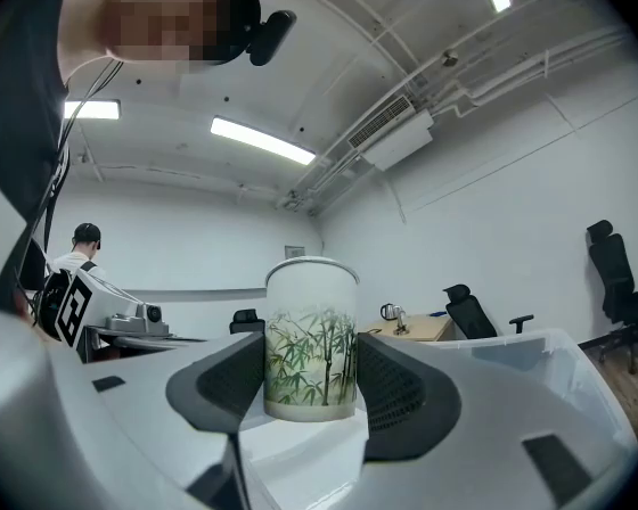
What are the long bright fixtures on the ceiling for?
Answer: Lighting
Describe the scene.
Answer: A gripper with two dark pads holds a pale cup decorated with green bamboo in a white-walled room. Behind it are black office chairs, a wooden-topped table and a person in a dark cap facing away. Another person, whose face is blurred out, is close to the camera at the top left.
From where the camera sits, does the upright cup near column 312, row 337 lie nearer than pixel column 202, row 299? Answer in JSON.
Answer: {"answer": true}
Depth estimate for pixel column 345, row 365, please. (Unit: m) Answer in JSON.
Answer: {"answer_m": 0.08}
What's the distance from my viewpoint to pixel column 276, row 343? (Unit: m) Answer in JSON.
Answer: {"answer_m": 0.08}
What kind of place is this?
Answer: It is an indoor office or lab-like room with white walls.
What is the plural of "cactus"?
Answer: Cacti or cactuses
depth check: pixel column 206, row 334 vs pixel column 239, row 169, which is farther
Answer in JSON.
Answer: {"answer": "pixel column 239, row 169"}
